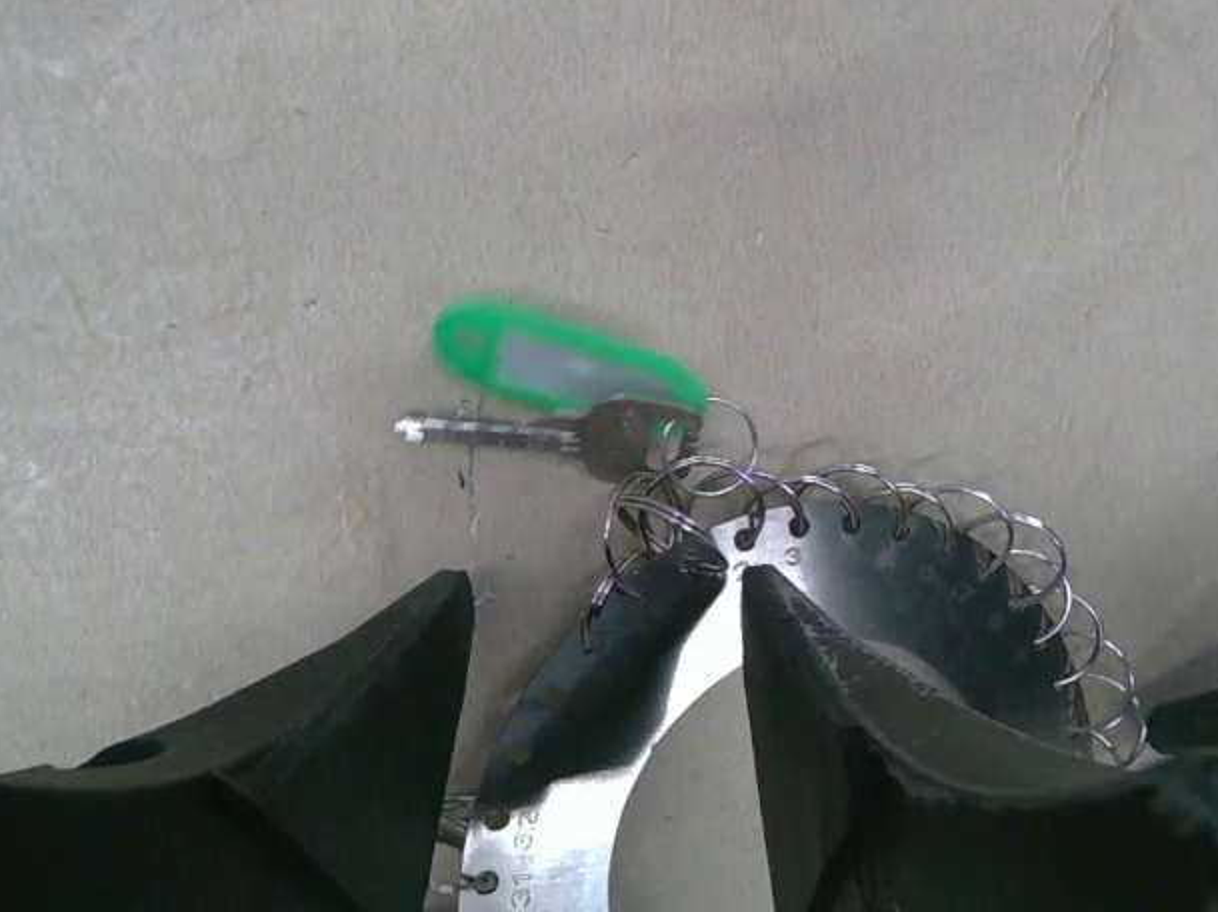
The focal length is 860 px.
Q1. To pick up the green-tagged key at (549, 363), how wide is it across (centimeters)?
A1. 1.6 centimeters

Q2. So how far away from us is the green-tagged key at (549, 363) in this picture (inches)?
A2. 6.2 inches

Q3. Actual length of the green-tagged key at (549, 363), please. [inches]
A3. 2.0 inches

